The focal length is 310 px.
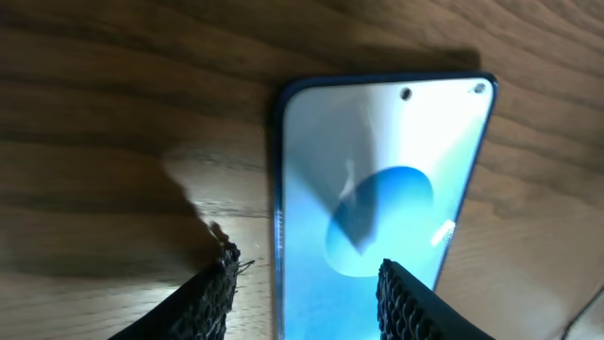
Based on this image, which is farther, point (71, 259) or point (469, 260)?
point (469, 260)

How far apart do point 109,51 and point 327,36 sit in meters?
0.049

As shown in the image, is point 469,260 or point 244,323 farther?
point 469,260

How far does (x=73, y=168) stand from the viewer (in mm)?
67

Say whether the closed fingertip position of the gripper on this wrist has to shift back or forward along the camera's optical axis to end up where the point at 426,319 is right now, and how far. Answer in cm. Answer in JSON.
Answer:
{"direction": "back", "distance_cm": 3.4}

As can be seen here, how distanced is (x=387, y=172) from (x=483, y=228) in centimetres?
8.9

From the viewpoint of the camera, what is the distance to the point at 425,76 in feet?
0.296

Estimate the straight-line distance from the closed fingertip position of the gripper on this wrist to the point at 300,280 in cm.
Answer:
0.8

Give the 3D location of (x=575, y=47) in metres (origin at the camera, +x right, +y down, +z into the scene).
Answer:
(0.107, -0.048, 0.120)

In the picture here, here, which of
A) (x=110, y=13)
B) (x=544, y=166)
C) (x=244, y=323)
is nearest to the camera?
(x=110, y=13)

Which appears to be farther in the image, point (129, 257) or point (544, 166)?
point (544, 166)

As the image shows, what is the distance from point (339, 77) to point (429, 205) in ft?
0.198

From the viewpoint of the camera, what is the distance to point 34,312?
0.253 feet

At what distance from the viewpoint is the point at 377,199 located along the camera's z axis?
0.326 ft

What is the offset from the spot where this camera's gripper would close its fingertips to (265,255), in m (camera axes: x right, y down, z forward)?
(-0.012, -0.006, 0.005)

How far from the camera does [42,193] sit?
67 millimetres

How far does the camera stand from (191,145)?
7.5 cm

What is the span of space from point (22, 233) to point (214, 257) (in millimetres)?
45

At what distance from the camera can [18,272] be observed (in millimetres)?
72

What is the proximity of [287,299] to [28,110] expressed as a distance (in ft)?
0.285

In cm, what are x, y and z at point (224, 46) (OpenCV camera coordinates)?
(-1.8, -2.8, 6.9)

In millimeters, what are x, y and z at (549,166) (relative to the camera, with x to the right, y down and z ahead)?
(123, -2, 152)

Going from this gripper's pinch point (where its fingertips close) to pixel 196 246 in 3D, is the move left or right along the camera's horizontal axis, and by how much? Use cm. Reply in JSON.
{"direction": "left", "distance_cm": 3.0}

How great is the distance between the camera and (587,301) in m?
0.290

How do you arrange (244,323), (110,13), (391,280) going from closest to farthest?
(110,13) < (391,280) < (244,323)

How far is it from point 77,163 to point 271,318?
0.084 m

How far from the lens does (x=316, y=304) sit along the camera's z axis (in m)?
0.111
